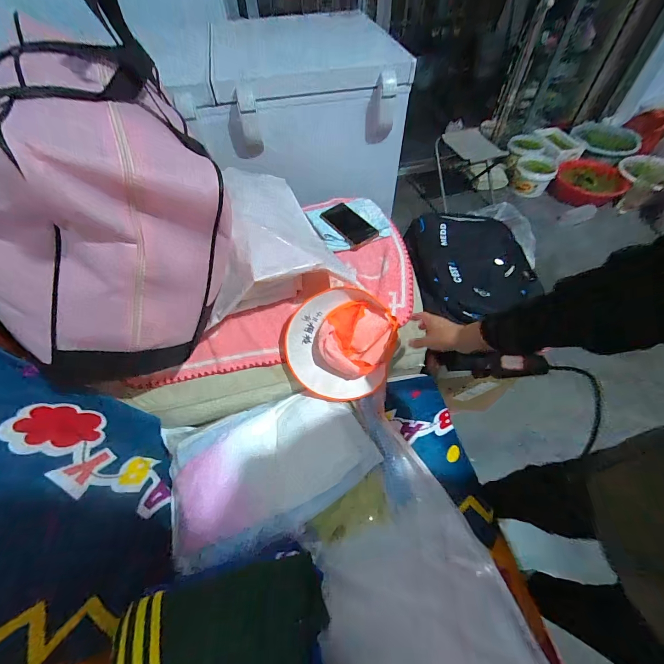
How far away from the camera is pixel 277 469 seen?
61.7cm

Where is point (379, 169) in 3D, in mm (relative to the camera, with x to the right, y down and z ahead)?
(177, -602, 1173)

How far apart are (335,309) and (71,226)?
46.3 cm

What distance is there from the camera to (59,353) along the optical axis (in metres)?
0.44

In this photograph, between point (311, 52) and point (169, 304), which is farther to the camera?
point (311, 52)

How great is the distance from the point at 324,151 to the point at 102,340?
91.2cm

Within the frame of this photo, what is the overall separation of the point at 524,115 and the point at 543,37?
451 millimetres

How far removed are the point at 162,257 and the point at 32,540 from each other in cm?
40.4

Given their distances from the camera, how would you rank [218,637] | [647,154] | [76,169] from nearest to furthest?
[76,169] < [218,637] < [647,154]

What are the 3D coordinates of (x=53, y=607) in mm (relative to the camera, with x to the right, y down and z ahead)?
(-362, 358, 412)

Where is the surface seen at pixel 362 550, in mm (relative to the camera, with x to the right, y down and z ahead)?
(55, 387, 561)

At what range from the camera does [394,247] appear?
78.4 cm

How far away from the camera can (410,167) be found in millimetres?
2024

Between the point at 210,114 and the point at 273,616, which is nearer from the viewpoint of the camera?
the point at 273,616

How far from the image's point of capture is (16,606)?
0.37 metres

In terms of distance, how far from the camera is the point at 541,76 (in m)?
2.00

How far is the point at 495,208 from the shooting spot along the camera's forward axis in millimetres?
1274

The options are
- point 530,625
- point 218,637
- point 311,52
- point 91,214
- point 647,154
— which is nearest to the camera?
point 91,214

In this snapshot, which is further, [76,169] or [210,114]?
[210,114]

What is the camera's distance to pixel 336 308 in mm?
700

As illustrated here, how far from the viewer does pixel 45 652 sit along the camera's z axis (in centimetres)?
37.4

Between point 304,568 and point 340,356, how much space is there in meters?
0.37

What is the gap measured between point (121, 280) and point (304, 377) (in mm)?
390
